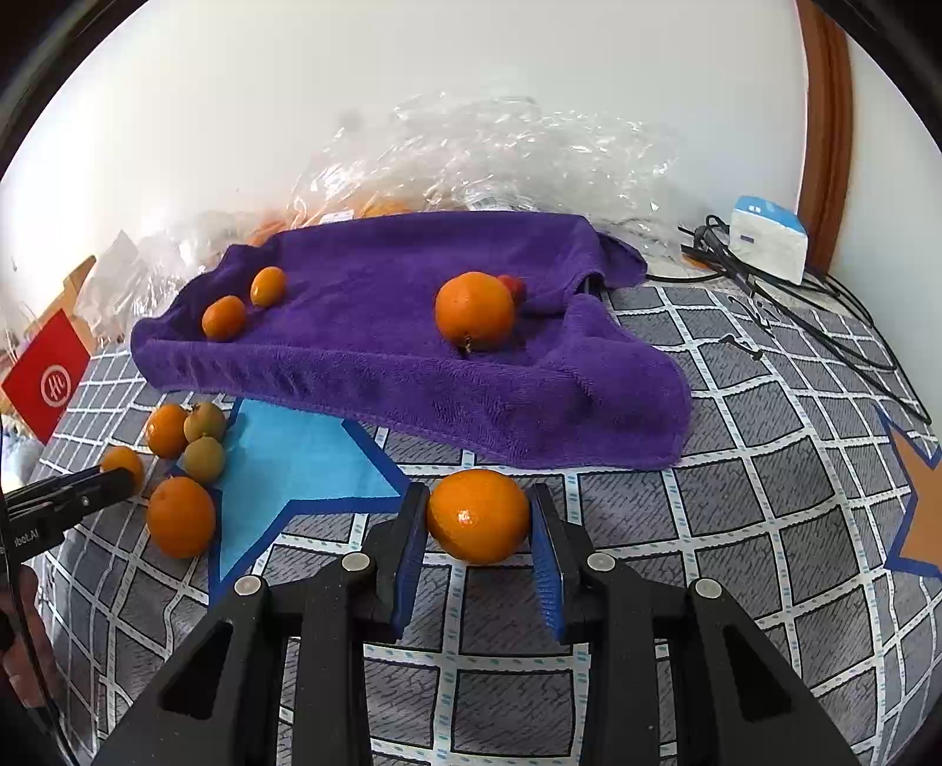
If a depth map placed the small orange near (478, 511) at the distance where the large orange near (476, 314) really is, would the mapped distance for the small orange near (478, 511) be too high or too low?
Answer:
Too high
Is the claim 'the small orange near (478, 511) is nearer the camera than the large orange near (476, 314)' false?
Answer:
No
